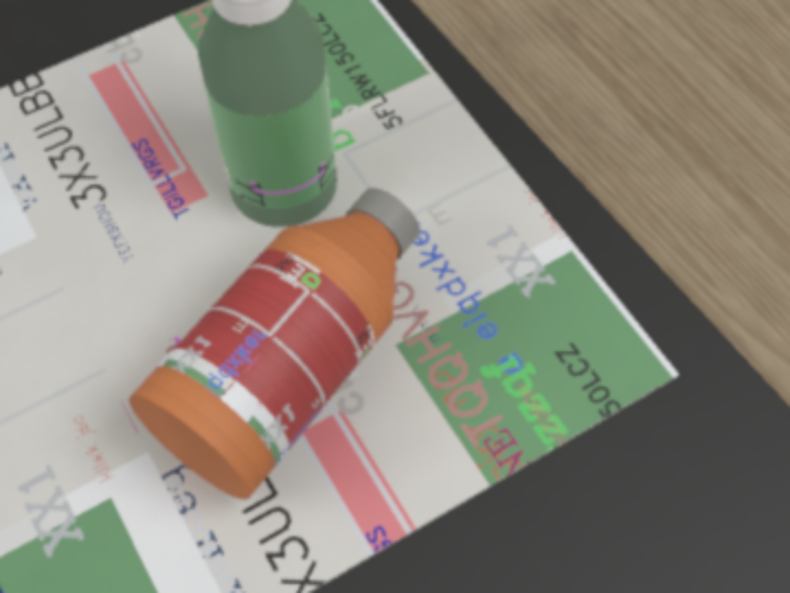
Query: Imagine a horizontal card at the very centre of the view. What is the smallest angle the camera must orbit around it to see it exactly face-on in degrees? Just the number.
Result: 30
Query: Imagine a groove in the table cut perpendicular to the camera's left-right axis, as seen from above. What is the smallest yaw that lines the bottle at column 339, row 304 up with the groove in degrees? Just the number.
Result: 38
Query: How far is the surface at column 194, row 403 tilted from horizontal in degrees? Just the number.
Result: 4
